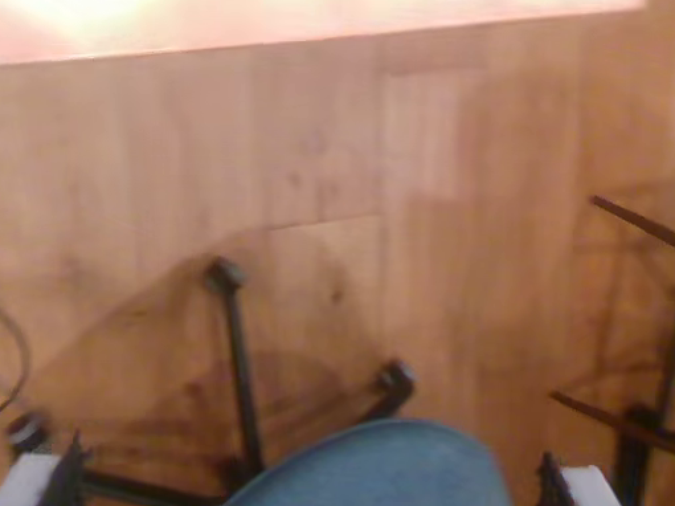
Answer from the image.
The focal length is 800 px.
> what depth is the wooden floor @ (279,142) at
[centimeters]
around 68.7 cm
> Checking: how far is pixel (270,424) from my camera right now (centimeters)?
around 86.5 cm
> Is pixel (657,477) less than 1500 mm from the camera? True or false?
true
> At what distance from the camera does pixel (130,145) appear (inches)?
around 25.0 in
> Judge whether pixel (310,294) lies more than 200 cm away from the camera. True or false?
false
